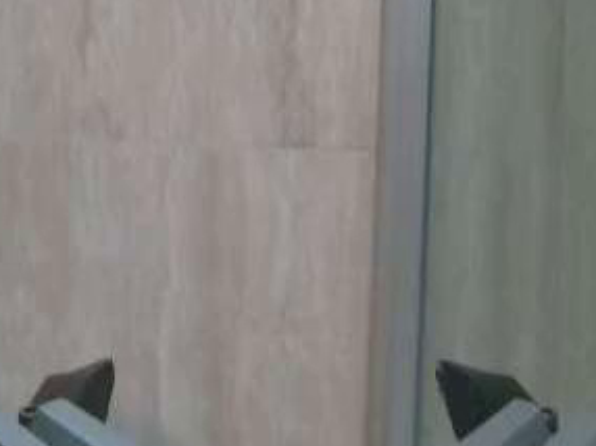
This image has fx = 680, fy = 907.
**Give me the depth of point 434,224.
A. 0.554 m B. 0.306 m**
A

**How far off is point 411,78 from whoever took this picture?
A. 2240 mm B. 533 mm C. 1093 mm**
B

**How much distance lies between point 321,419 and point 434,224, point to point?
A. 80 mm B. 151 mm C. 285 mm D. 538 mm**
B

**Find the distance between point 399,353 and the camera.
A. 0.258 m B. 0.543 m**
B

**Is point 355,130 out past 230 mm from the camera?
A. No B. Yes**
B

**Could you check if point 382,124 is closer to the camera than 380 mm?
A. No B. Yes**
A

